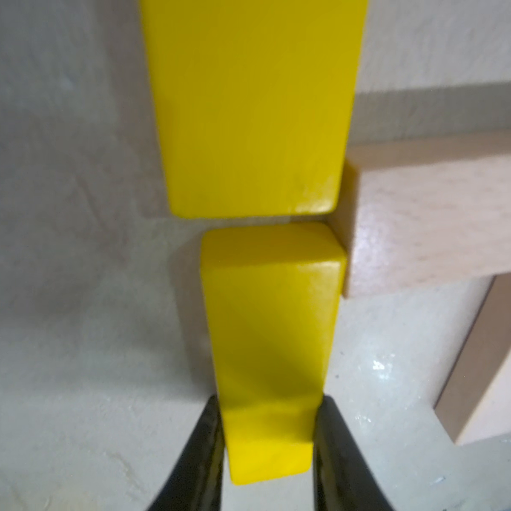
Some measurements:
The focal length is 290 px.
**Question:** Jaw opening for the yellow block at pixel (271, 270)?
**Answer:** 30 millimetres.

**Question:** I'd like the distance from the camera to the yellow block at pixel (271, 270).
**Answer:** 61 millimetres.

